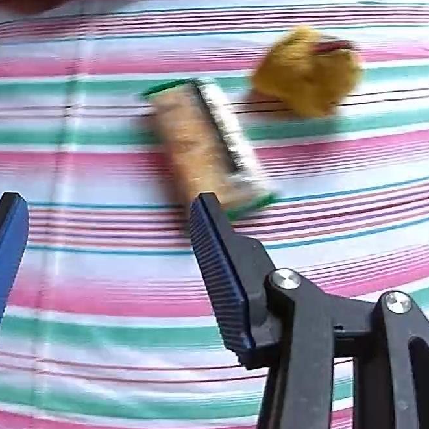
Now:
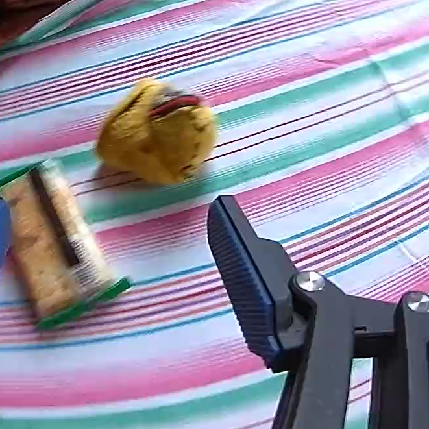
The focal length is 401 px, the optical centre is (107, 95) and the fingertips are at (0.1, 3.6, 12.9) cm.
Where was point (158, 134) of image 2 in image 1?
[320, 68]
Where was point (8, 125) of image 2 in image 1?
[156, 41]
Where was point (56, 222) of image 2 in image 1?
[217, 131]
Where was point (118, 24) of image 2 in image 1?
out of view
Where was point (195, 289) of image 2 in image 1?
[328, 211]
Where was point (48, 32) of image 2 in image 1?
out of view
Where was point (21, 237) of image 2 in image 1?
[177, 141]
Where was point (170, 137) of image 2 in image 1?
[331, 72]
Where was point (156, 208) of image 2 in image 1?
[298, 137]
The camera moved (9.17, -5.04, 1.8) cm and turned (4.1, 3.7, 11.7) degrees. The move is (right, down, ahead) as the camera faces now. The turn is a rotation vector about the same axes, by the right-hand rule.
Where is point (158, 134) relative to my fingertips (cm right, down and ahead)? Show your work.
Same point in image 1: (320, 68)
Lens distortion: too large to triangulate
Depth by eye: about 23.3 cm
Right of the camera = (x - centre x) * depth / focal length = (158 - 107) * 23.3 / 401 = 3.0 cm
Down from the camera = (y - centre y) * depth / focal length = (134 - 95) * 23.3 / 401 = 2.3 cm
Offset = (right, down, depth) - fingertips = (3.0, 2.3, 23.3) - (0.1, 3.6, 12.9) = (2.9, -1.3, 10.4) cm
Between the fingers? no
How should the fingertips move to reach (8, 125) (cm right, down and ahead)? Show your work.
Same point in image 1: (156, 41)
Lens distortion: small
Without the rotation = (156, 41) rotated by (-4.1, -3.7, -11.7) degrees = (121, 64)
Disparity in x = 121 - 8 = 113 px
Pixels from centre = 121 - 107 = 14 px
Depth = (focal length * move right - pixels from centre * move ahead) / disparity = (401 * 9.17 - 14 * 1.8) / 113 = (3677.17 - 25.2) / 113 = 3651.97 / 113 = 32.3 cm
Right of the camera: about -8.2 cm
Down from the camera: about 2.4 cm
Offset = (right, down, depth) - fingertips = (-8.2, 2.4, 32.3) - (0.1, 3.6, 12.9) = (-8.3, -1.2, 19.4) cm
Between the fingers? no
